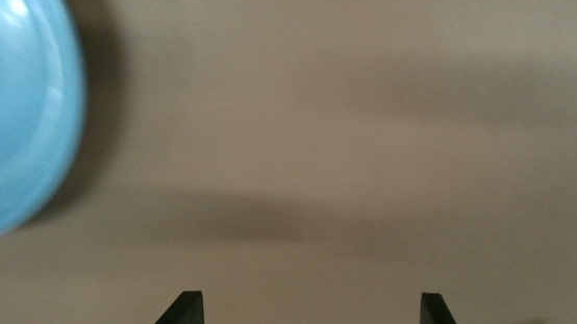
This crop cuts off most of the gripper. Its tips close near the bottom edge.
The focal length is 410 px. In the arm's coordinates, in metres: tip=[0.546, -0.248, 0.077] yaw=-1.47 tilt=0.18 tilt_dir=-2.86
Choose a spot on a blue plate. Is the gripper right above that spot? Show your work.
Blue plate: at (43, 89)
Where the gripper would land: (315, 232)
Gap right in the picture ≈ -0.138 m
Gap up in the picture ≈ 0.090 m
Picture right, in the arm's axes = (cos(yaw), sin(yaw)) = (cos(-1.47), sin(-1.47)) = (0.101, -0.995)
Picture up, in the arm's axes = (-sin(yaw), cos(yaw)) = (0.995, 0.101)
Move = gap right × picture right + gap up × picture up = -0.138 × (0.101, -0.995) + 0.090 × (0.995, 0.101) = (0.076, 0.146) m
Target = tip + move = (0.546, -0.248) + (0.076, 0.146) = (0.622, -0.102) m
Distance to move = √(0.076² + 0.146²) = 0.165 m
Lined up (within 0.02 m)? 0.165 ≥ 0.02, so no
